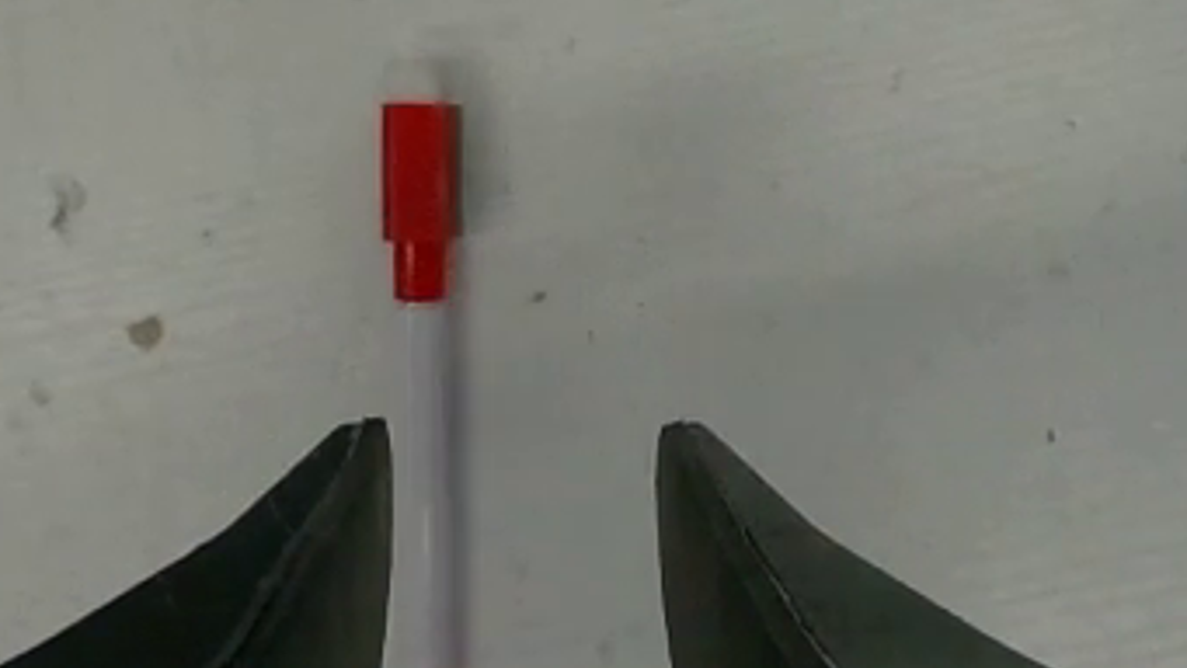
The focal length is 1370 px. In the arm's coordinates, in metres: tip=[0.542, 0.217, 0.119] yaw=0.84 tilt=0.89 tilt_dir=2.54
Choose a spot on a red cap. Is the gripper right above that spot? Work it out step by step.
Red cap: pixel (415, 123)
Where the gripper would land: (603, 345)
Error right in the image ≈ -0.029 m
Error up in the image ≈ 0.037 m
Image right, in the arm's axes = (cos(yaw), sin(yaw)) = (cos(0.84), sin(0.84)) = (0.667, 0.745)
Image up, in the arm's axes = (-sin(yaw), cos(yaw)) = (-0.745, 0.667)
Move = error right × image right + error up × image up = -0.029 × (0.667, 0.745) + 0.037 × (-0.745, 0.667) = (-0.047, 0.003) m
New position = tip + move = (0.542, 0.217) + (-0.047, 0.003) = (0.495, 0.220) m
Length of the move = √((-0.047)² + 0.003²) = 0.047 m
Lined up (within 0.02 m)? 0.047 ≥ 0.02, so no
